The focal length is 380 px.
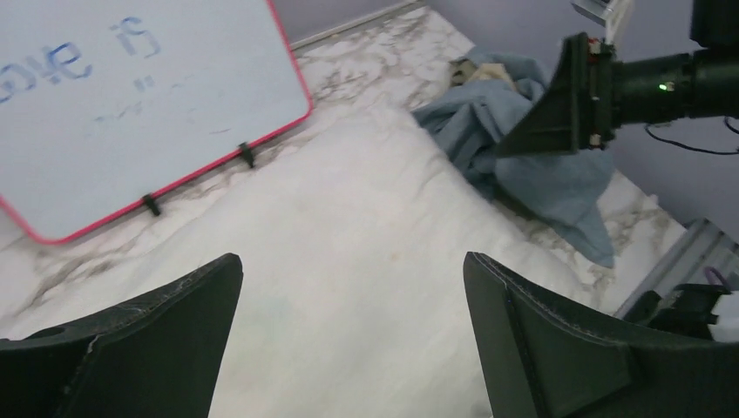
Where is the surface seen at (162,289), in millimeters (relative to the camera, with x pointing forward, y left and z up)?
(102, 57, -21)

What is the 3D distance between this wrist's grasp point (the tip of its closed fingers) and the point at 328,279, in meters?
0.15

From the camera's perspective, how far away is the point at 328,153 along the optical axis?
0.37m

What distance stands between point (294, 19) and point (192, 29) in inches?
10.45

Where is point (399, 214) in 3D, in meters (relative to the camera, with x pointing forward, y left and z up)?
(0.335, -0.023, -0.001)

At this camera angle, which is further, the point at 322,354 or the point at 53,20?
the point at 53,20

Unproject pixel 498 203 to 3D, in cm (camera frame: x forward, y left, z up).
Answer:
(63.7, -21.1, 1.7)

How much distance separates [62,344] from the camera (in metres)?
0.06

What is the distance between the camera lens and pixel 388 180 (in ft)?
1.16

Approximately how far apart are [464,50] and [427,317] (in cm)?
68.3

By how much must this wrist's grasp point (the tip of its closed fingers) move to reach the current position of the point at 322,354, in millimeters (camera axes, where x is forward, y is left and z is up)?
(127, 30, -85)

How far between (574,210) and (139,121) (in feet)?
2.14

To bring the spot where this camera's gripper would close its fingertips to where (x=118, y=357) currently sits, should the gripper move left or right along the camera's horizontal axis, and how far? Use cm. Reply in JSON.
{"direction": "left", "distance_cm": 4.3}

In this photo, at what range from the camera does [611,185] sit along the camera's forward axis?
0.69 metres

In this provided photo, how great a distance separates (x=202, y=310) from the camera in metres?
0.11

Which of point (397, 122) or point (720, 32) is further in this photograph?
point (397, 122)

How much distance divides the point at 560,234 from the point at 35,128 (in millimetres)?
746

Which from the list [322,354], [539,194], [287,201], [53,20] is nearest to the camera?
[322,354]

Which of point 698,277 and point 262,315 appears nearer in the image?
point 262,315

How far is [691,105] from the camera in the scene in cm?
30.6

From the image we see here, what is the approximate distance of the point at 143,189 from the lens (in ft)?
1.69

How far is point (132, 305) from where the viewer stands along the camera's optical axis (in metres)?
0.09

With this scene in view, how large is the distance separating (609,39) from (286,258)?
34.9 cm

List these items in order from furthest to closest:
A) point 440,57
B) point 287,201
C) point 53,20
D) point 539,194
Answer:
point 440,57, point 539,194, point 53,20, point 287,201

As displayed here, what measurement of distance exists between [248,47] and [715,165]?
2.540 ft

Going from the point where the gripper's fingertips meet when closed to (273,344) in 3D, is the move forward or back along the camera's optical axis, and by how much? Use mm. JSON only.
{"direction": "forward", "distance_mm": 124}

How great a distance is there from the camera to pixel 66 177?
1.530ft
